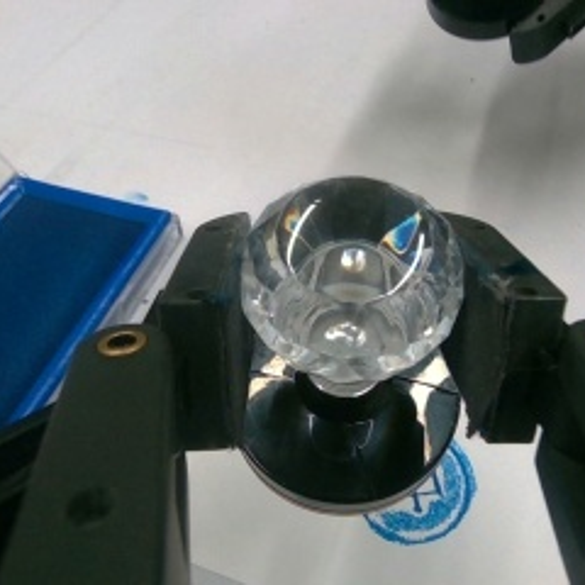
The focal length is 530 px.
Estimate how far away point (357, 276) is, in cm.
8.2
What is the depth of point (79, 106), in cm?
31.1
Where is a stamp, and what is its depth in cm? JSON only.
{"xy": [422, 517], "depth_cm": 17.3}
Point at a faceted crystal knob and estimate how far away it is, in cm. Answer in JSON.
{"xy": [352, 257], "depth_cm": 8.2}
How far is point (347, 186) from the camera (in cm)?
9.0
